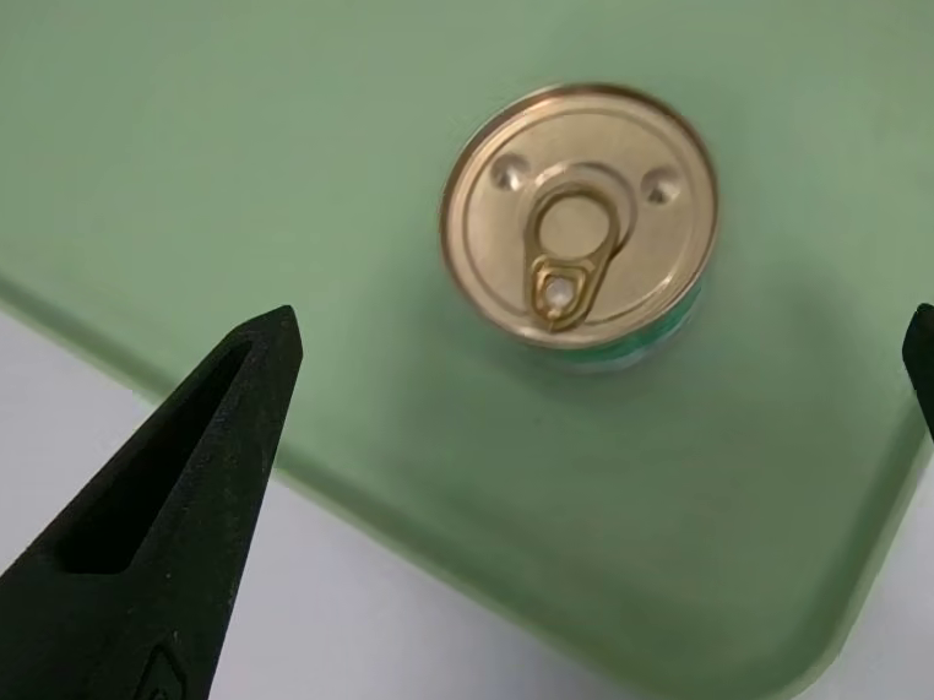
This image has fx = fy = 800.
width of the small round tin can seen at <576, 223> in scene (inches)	2.6
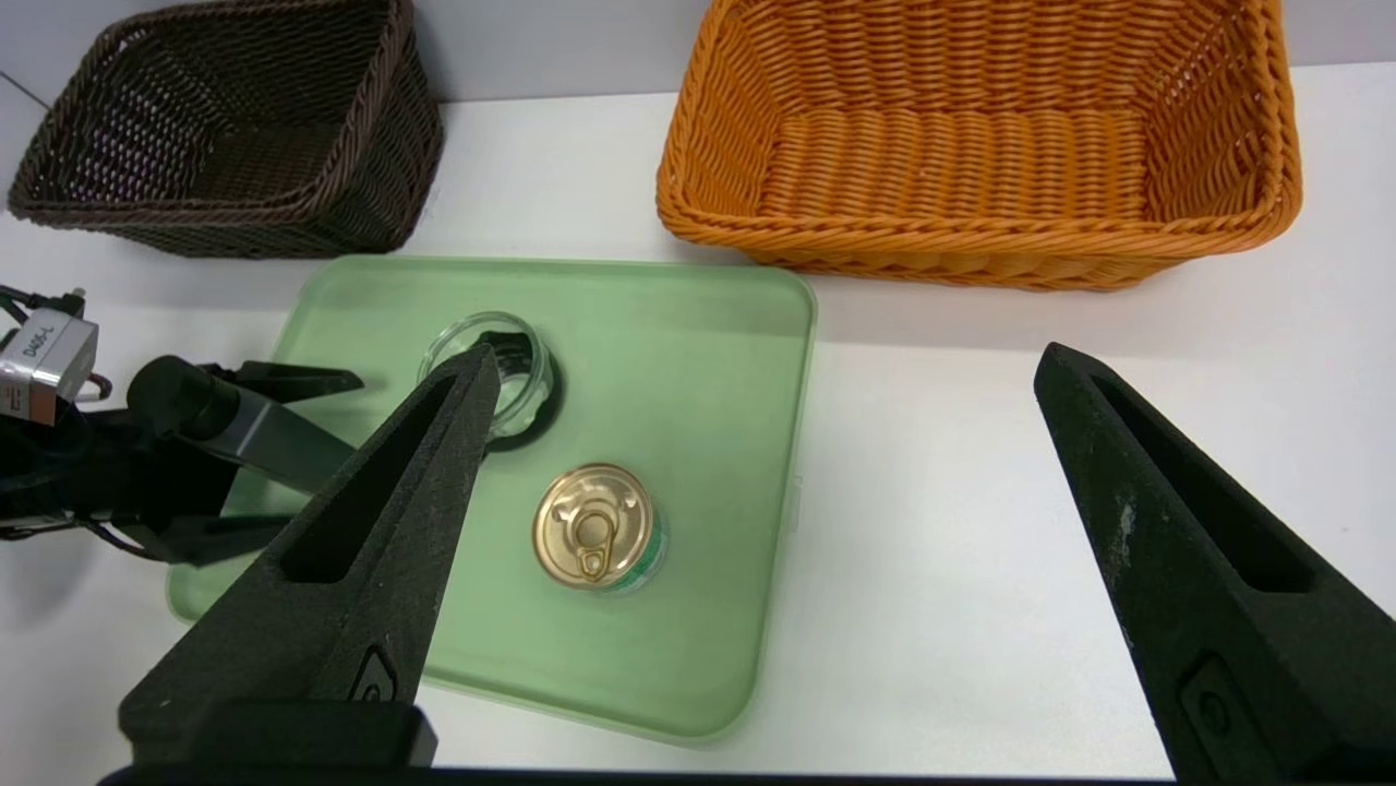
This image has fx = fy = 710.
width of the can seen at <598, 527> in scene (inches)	2.7
